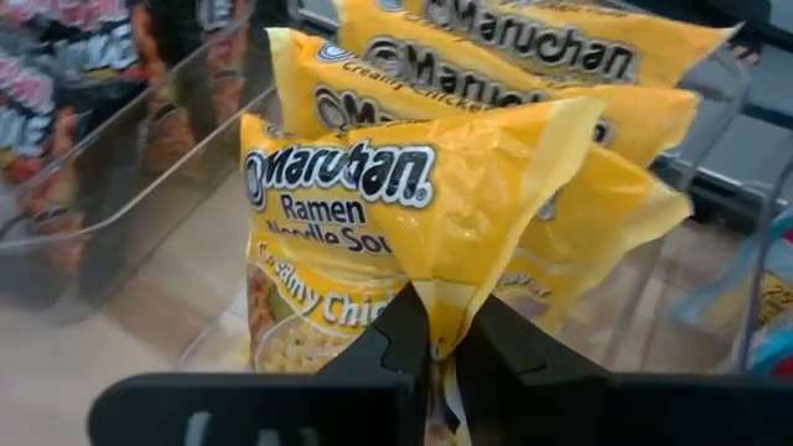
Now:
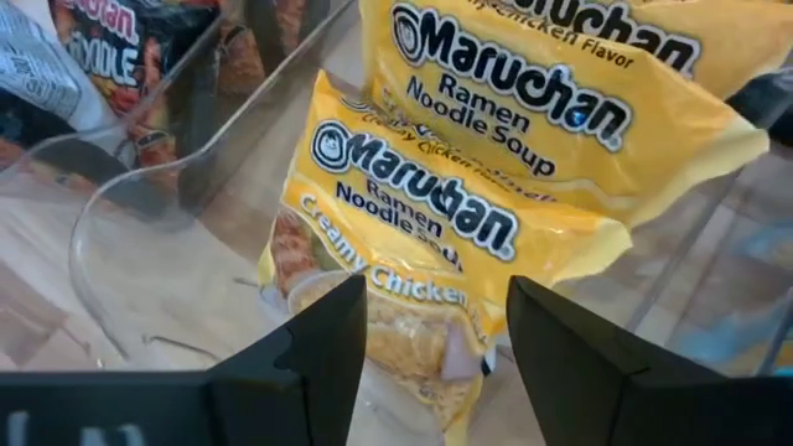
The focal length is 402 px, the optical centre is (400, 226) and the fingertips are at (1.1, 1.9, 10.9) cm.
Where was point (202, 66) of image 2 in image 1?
[124, 140]
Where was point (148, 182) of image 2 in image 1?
[41, 264]
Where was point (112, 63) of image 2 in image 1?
[14, 133]
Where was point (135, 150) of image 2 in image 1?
[29, 229]
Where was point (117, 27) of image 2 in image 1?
[26, 97]
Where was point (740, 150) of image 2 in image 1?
[665, 214]
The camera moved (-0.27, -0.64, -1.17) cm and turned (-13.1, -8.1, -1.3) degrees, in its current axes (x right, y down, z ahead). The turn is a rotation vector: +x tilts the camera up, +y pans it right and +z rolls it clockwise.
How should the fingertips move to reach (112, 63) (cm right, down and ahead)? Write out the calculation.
Same point in image 1: (14, 133)
Lens distortion: small
Corrected for the turn = (14, 133) rotated by (13.1, 8.1, 1.3) degrees = (89, 39)
Parallax in y = 39 − 63 = -24 px
Pixels from centre = 39 − 226 = -187 px
Depth = (focal length × move down − pixels from centre × move ahead) / parallax = (402 × (-0.64) − (-187) × (-1.17)) / (-24) = (-257.28 − 218.79) / (-24) = -476.07 / (-24) = 19.8 cm
Right of the camera ≈ -14.4 cm
Down from the camera ≈ -8.1 cm
From the fingertips = (right, down, depth) − fingertips = (-14.4, -8.1, 19.8) − (1.1, 1.9, 10.9) = (-15.5, -10.0, 8.9) cm
Would the fingertips close on that exact spot? no
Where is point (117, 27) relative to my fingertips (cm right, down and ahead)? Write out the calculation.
Same point in image 1: (26, 97)
Lens distortion: small
Corrected for the turn = (26, 97) rotated by (13.1, 8.1, 1.3) degrees = (94, 0)
Parallax in y = 0 − 27 = -27 px
Pixels from centre = 0 − 226 = -226 px
Depth = (focal length × move down − pixels from centre × move ahead) / parallax = (402 × (-0.64) − (-226) × (-1.17)) / (-27) = (-257.28 − 264.42) / (-27) = -521.7 / (-27) = 19.3 cm
Right of the camera ≈ -13.8 cm
Down from the camera ≈ -9.7 cm
From the fingertips = (right, down, depth) − fingertips = (-13.8, -9.7, 19.3) − (1.1, 1.9, 10.9) = (-14.9, -11.6, 8.4) cm
Would the fingertips close on that exact spot? no
